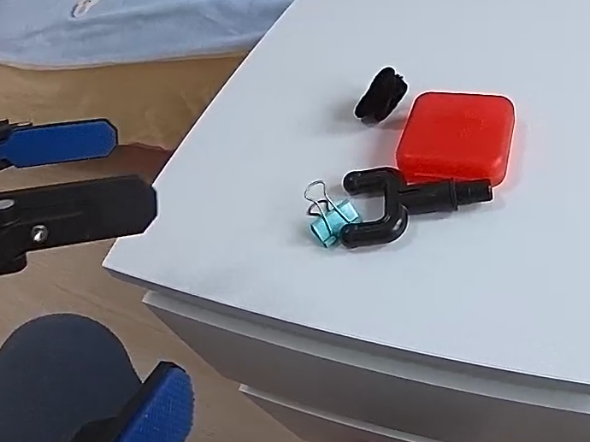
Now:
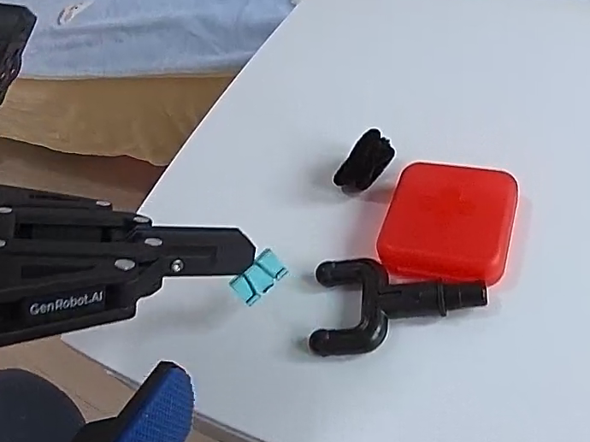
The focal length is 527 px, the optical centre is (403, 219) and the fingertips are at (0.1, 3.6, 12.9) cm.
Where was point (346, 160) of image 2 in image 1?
[364, 94]
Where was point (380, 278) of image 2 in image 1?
[399, 182]
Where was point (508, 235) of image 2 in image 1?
[508, 143]
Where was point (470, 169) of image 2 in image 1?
[473, 95]
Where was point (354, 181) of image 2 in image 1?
[373, 112]
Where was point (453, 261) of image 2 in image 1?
[462, 163]
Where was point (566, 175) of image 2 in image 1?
[556, 104]
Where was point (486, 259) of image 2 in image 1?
[491, 161]
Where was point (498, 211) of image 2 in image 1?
[499, 125]
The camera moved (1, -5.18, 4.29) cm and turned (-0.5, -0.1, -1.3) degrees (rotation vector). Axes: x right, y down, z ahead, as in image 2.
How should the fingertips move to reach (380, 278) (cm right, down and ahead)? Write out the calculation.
In image 1: (399, 182)
Lens distortion: small
Corrected for the turn = (399, 182) rotated by (0.5, 0.1, 1.3) degrees = (401, 177)
Shift in y = 177 - 278 = -101 px
Pixels from centre = 177 - 219 = -42 px
Depth = (focal length × move down - pixels from centre × move ahead) / shift = (527 × (-5.18) - (-42) × 4.29) / (-101) = (-2729.86 - (-180.18)) / (-101) = -2549.68 / (-101) = 25.2 cm
Right of the camera = (x - centre x) × depth / focal length = (380 - 403) × 25.2 / 527 = -1.1 cm
Down from the camera = (y - centre y) × depth / focal length = (278 - 219) × 25.2 / 527 = 2.8 cm
Offset = (right, down, depth) - fingertips = (-1.1, 2.8, 25.2) - (0.1, 3.6, 12.9) = (-1.2, -0.8, 12.3) cm
Between the fingers? no
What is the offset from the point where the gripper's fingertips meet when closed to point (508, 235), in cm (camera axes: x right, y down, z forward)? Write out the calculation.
In image 1: (508, 143)
Lens distortion: small
Corrected for the turn = (508, 143) rotated by (0.5, 0.1, 1.3) degrees = (511, 141)
Shift in y = 141 - 235 = -94 px
Pixels from centre = 141 - 219 = -78 px
Depth = (focal length × move down - pixels from centre × move ahead) / shift = (527 × (-5.18) - (-78) × 4.29) / (-94) = (-2729.86 - (-334.62)) / (-94) = -2395.24 / (-94) = 25.5 cm
Right of the camera = (x - centre x) × depth / focal length = (508 - 403) × 25.5 / 527 = 5.1 cm
Down from the camera = (y - centre y) × depth / focal length = (235 - 219) × 25.5 / 527 = 0.8 cm
Offset = (right, down, depth) - fingertips = (5.1, 0.8, 25.5) - (0.1, 3.6, 12.9) = (5.0, -2.8, 12.6) cm
Between the fingers? no
